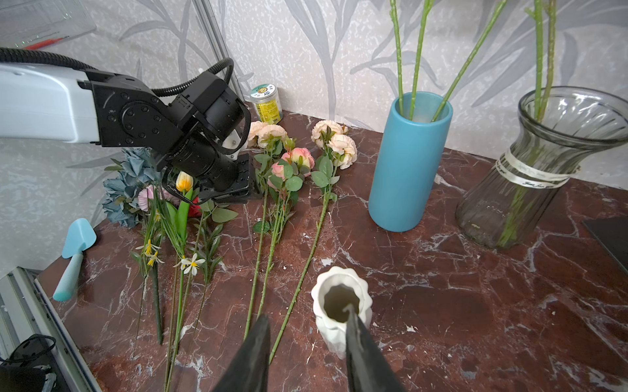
Teleop check: in the wrist view, should I jog up or down to line up with the white vase at (328,331), and how far?
0.106 m down

How far is the white vase at (328,331) from where the picture was taken?
0.204 m

To center the gripper on the white vase at (328,331), go left or right?
right

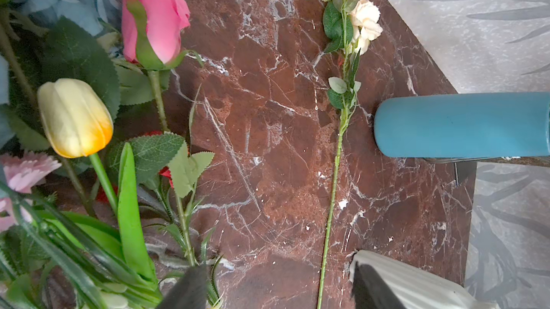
Teleop check: in the wrist view, should I jog up or down to line up with the white ribbed vase at (431,302), and how far?
0.228 m down

How far is the pale peach spray at (345,23) from where the picture was taken?
0.371 m

To center the gripper on the white ribbed vase at (431,302), go left or right?
right

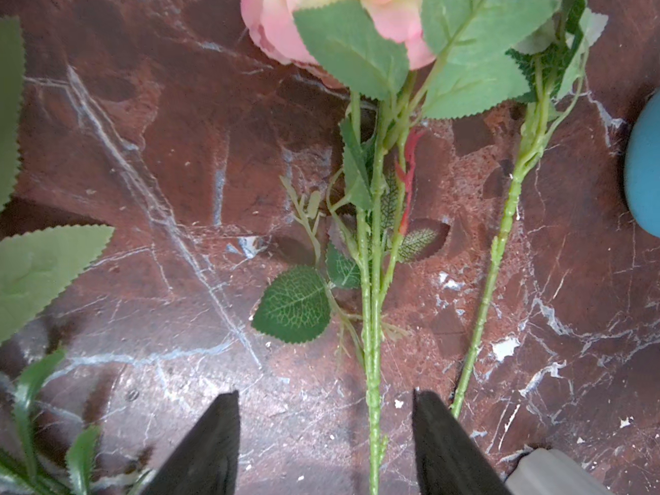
How far is the salmon-pink spray at (372,293) from where the picture was taken?
0.158 m

To center the gripper on the salmon-pink spray at (372,293), go left or right?
right

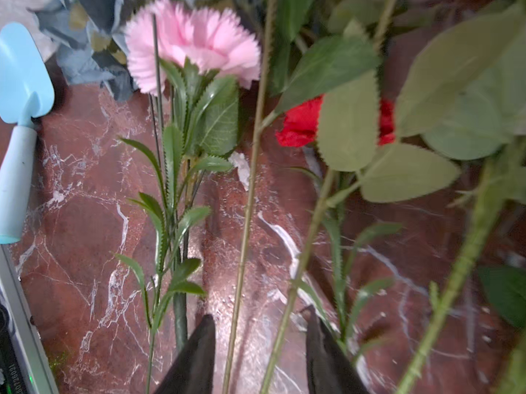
How far is the pale pink carnation from where the picture was taken?
0.120 m

To center the gripper on the blue trowel, go left or right?
left

